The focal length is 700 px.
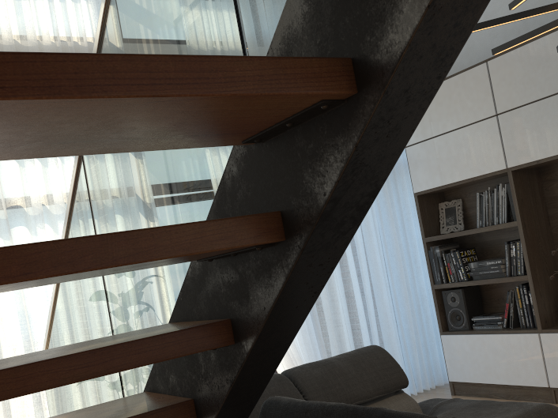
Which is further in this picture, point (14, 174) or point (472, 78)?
point (472, 78)

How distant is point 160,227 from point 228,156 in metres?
0.37

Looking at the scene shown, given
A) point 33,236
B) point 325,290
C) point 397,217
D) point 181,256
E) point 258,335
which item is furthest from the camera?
point 397,217

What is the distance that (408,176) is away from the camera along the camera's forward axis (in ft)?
20.3

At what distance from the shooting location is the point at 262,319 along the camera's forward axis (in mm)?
1264

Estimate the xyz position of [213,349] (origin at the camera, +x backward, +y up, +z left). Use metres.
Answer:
(-1.39, -0.28, 0.13)

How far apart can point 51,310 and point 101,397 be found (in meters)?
0.54

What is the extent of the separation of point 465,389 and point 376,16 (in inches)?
200

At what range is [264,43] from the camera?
124 cm

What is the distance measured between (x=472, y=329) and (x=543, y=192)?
4.02ft

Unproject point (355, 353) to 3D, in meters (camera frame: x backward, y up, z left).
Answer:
(-3.80, -0.79, -0.42)

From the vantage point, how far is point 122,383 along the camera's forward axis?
2129 millimetres

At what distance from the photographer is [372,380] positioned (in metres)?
3.64

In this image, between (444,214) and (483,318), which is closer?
(483,318)

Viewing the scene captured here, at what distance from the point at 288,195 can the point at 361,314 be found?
465 centimetres

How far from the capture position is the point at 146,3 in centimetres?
165

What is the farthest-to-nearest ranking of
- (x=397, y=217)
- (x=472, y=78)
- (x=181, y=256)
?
(x=397, y=217) → (x=472, y=78) → (x=181, y=256)

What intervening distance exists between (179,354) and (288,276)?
0.94 ft

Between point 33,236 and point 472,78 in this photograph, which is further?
point 472,78

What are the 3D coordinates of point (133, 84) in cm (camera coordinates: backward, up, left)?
(-80, 14, 16)

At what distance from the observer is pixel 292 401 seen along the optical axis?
1.63 metres

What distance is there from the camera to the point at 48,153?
101cm

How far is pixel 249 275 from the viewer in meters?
1.29
